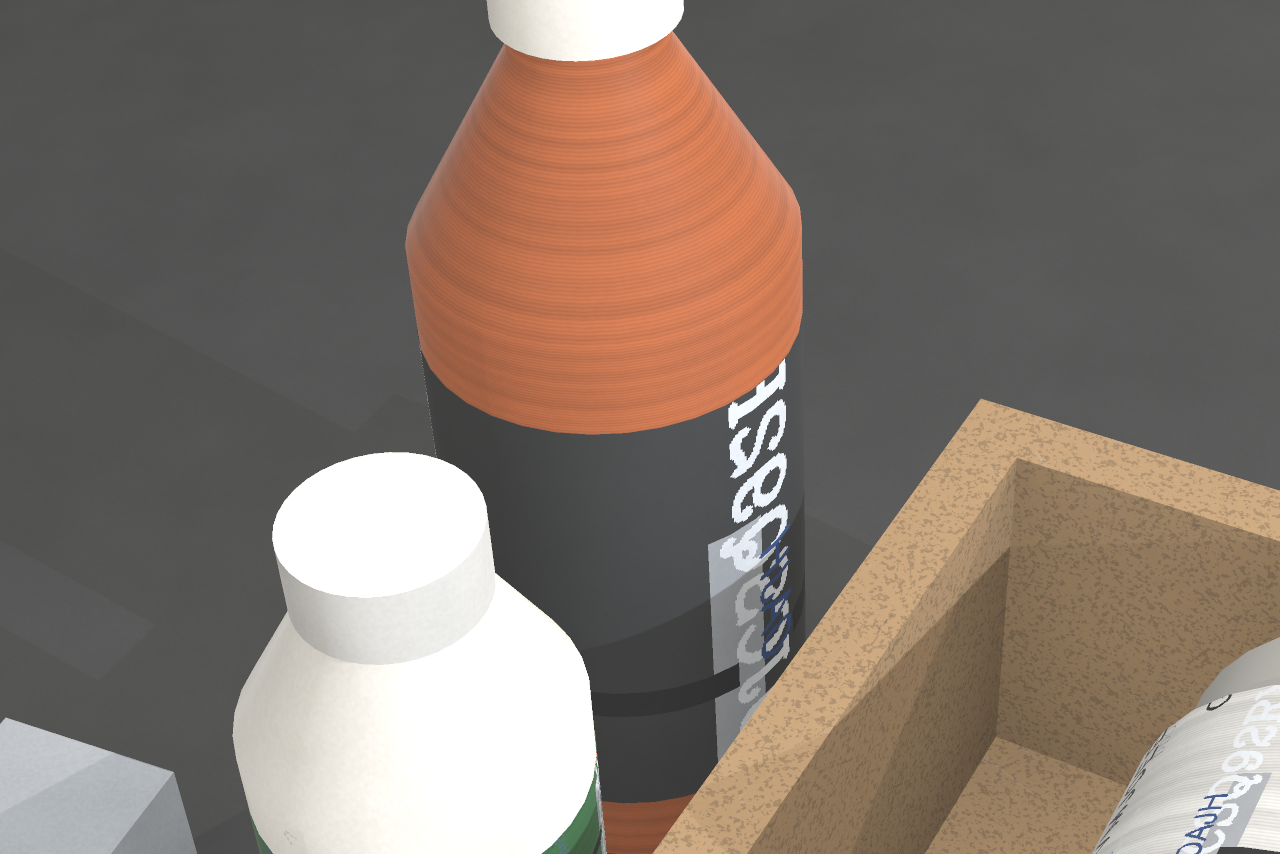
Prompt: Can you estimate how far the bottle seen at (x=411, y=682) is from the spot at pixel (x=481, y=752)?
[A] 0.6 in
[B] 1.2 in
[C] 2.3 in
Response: A

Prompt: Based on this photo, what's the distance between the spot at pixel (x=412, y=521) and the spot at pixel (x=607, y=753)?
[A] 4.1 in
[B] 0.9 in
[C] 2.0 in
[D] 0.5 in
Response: A

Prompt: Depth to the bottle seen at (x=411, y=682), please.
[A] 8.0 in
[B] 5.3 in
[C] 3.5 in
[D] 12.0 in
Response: D

